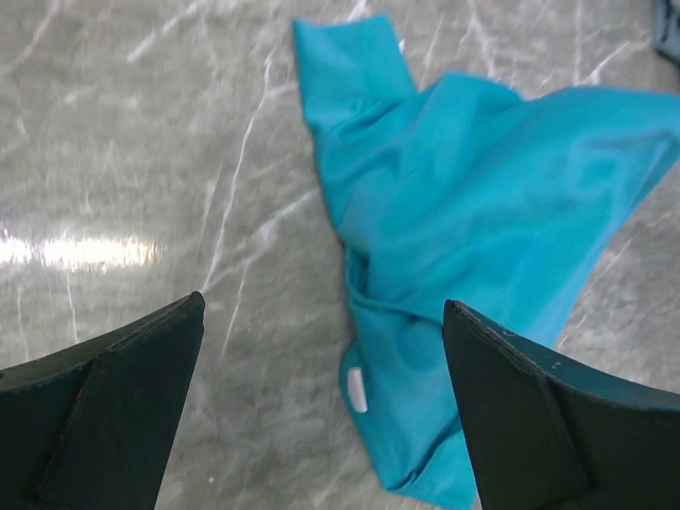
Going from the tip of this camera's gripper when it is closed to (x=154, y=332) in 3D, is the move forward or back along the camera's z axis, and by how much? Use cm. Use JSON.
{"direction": "back", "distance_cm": 3.9}

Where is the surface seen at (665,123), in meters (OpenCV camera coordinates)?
(0.203, -0.083, 0.255)

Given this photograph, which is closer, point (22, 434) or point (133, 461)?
point (22, 434)

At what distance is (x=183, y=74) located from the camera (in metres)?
0.256

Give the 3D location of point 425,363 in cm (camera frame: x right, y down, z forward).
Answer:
(5.1, 6.2, 24.3)

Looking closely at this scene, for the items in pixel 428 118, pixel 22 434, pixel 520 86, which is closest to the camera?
pixel 22 434

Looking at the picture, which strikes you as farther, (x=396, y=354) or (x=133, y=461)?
(x=396, y=354)

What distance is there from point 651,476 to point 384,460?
242 millimetres

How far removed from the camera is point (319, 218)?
28.1cm

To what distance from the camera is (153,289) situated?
23.6cm

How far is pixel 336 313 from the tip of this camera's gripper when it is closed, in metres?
0.130

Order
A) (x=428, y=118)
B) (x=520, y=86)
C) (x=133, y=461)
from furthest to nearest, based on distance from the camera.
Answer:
(x=520, y=86), (x=428, y=118), (x=133, y=461)

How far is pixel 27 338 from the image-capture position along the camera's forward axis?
0.689 ft

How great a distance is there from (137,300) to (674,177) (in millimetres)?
541

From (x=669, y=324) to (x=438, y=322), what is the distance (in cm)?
33.2

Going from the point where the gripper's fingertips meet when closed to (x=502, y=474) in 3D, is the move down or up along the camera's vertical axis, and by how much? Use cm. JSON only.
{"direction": "down", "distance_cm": 3.2}

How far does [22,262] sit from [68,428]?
0.590 feet

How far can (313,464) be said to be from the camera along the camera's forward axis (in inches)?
10.23

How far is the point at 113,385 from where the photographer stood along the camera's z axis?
3.57 inches

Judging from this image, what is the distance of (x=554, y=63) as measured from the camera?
15.55 inches

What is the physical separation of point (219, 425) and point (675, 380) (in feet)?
1.445

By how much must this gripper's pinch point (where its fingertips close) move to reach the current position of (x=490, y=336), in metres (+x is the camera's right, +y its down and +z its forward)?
(0.045, 0.002, -0.043)

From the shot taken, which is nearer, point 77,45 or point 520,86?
point 77,45

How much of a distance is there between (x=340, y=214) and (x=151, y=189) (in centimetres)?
11.5

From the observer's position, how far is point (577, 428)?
2.57 inches

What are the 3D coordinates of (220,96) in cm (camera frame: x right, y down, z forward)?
(-7.5, -10.3, 26.4)

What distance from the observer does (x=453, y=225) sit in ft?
0.788
